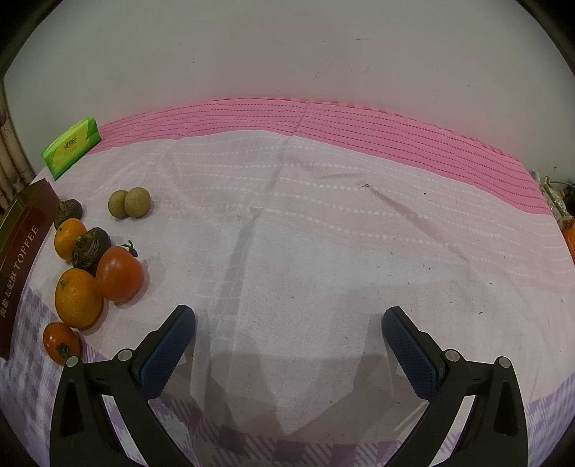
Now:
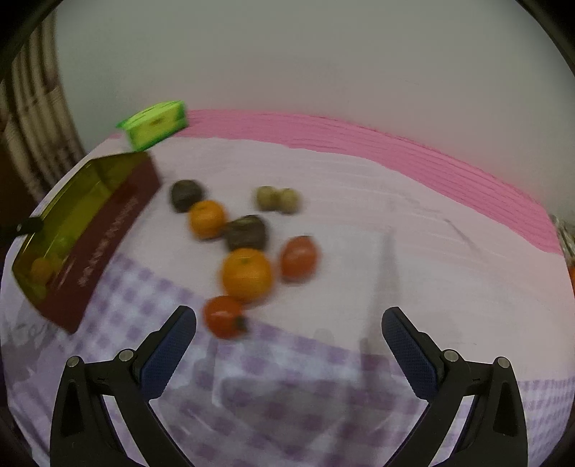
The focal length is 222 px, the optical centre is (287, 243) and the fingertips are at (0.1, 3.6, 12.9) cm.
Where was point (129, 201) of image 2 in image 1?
[31, 231]
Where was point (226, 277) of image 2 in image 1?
[56, 302]
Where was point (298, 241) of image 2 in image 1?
[108, 253]
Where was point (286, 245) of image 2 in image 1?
[100, 259]
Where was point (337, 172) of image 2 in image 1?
[214, 154]
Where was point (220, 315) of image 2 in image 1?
[50, 341]
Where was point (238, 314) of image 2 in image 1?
[59, 341]
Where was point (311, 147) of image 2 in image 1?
[199, 132]
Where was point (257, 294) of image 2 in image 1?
[76, 318]
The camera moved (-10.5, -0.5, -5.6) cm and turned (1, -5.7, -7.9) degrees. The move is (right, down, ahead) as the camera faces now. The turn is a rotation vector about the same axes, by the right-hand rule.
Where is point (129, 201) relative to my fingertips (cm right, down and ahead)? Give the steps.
Match in image 1: (31, 231)
Lens distortion: too large to triangulate
Depth by eye ≈ 20.5 cm
Right of the camera ≈ -18.2 cm
Down from the camera ≈ -4.9 cm
From the fingertips = (right, down, depth) - fingertips = (-18.2, -4.9, 20.5) - (0.1, 3.6, 12.9) = (-18.3, -8.5, 7.6) cm
Between the fingers? no
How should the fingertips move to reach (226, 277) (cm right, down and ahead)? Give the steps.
Match in image 1: (56, 302)
Lens distortion: too large to triangulate
Depth by eye ≈ 15.0 cm
Right of the camera ≈ -4.3 cm
Down from the camera ≈ 2.3 cm
From the fingertips = (right, down, depth) - fingertips = (-4.3, 2.3, 15.0) - (0.1, 3.6, 12.9) = (-4.4, -1.3, 2.1) cm
Between the fingers? no
